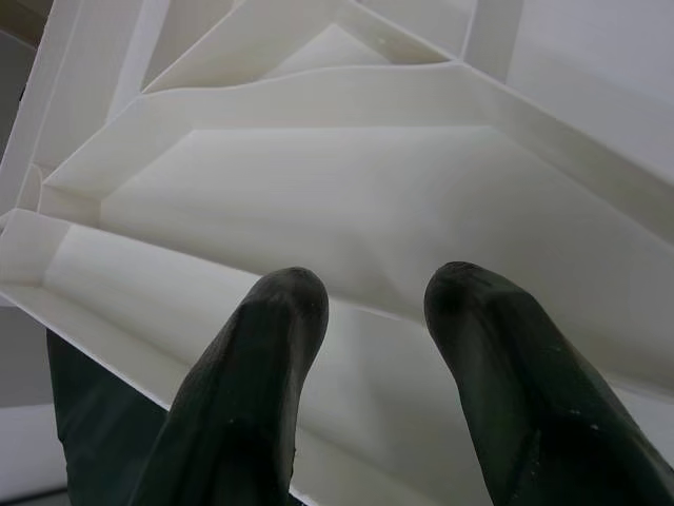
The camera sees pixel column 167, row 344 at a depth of 19 cm.
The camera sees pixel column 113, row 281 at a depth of 22 cm.
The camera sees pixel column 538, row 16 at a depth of 13 cm.
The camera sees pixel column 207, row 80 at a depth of 20 cm.
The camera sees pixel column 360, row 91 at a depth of 15 cm.
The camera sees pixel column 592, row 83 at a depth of 12 cm.
